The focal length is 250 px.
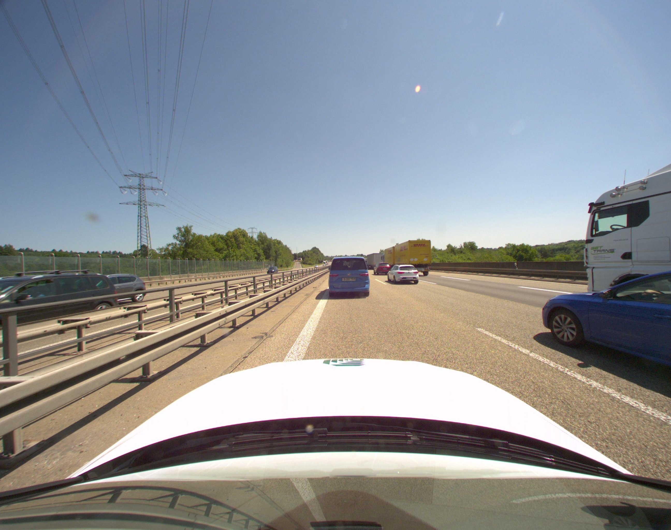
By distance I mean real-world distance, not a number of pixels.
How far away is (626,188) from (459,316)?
5248 mm

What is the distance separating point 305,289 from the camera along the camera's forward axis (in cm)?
1450

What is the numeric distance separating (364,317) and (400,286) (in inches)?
372

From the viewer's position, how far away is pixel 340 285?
1098cm

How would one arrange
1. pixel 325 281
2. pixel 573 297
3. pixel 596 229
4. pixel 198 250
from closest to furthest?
pixel 573 297, pixel 596 229, pixel 325 281, pixel 198 250

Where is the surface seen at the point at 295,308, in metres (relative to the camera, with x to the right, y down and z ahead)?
(-1.54, 1.53, 8.64)

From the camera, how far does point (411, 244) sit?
28.3 m

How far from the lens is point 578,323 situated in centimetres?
434

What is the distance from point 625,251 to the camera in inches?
252

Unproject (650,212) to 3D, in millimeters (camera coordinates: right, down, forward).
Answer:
(7201, -1179, 5820)

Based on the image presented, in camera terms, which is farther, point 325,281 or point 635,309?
point 325,281

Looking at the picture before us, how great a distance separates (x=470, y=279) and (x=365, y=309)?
1636 centimetres

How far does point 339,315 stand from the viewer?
7.45 metres

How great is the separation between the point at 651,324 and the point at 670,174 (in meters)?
4.85

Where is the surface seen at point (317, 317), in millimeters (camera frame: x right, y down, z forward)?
(-641, 1509, 7170)

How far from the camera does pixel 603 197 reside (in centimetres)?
700

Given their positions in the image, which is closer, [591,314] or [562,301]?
[591,314]

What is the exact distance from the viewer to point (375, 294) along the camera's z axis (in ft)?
40.4

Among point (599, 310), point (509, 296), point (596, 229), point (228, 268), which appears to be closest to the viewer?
point (599, 310)

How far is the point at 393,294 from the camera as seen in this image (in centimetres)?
1189

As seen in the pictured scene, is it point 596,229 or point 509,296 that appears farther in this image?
point 509,296

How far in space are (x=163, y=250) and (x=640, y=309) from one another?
88.0 metres

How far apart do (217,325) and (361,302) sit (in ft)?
20.1
